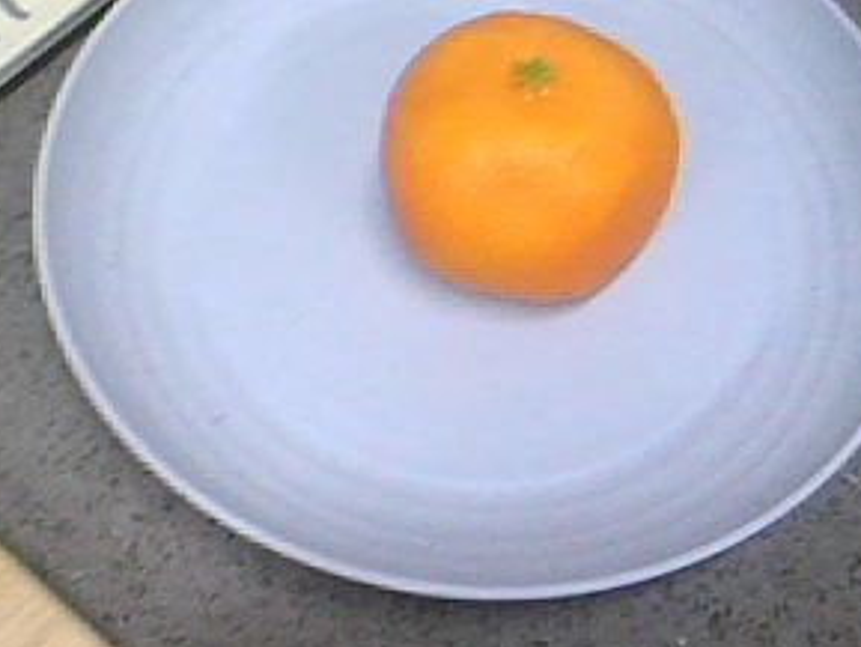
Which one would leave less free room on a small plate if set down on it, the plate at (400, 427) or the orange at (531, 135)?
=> the plate
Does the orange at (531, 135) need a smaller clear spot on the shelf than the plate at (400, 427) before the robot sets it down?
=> yes
